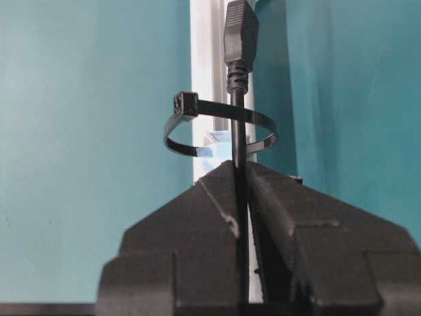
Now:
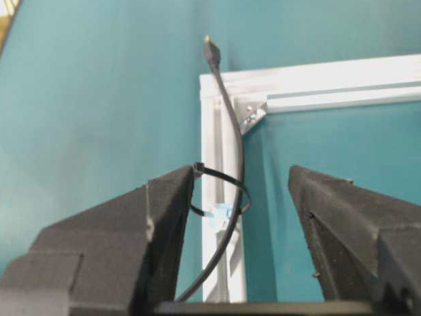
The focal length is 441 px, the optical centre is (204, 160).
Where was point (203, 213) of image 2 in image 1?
[194, 152]
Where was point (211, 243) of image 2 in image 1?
hidden
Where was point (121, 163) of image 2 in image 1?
[61, 46]
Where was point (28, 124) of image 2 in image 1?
out of view
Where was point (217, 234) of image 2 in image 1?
hidden
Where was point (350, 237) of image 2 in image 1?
on the gripper
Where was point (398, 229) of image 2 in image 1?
on the gripper
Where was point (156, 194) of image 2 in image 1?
on the gripper
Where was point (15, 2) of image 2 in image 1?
out of view
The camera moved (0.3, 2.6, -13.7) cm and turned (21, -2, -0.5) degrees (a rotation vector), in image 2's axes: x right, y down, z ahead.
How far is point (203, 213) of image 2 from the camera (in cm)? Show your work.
In image 1: (194, 152)
Lens distortion: small
Without the rotation = (194, 152) rotated by (-21, 2, 0.5) degrees = (209, 320)
Disparity in y = 320 - 213 = 107 px
Pixels from centre = 320 - 160 = 160 px
Depth = (focal length * move down - pixels from centre * move ahead) / disparity = (441 * 2.6 - 160 * (-13.7)) / 107 = (1146.6 - (-2192)) / 107 = 3338.6 / 107 = 31.2 cm
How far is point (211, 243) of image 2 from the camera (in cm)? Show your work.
In image 1: hidden, so can't triangulate
Depth: about 32.1 cm
